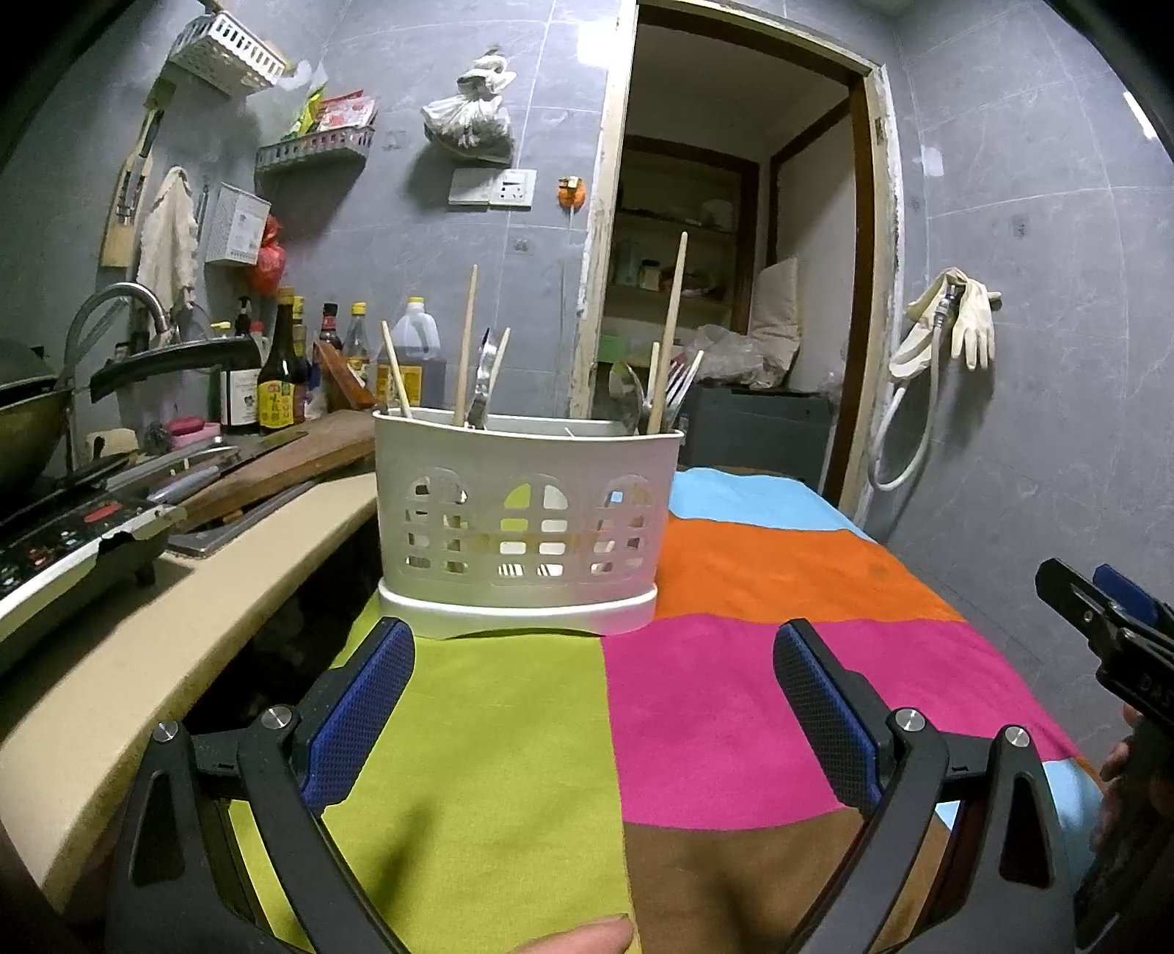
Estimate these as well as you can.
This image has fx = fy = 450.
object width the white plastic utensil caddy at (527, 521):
0.173m
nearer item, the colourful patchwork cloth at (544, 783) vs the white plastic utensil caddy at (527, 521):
the colourful patchwork cloth
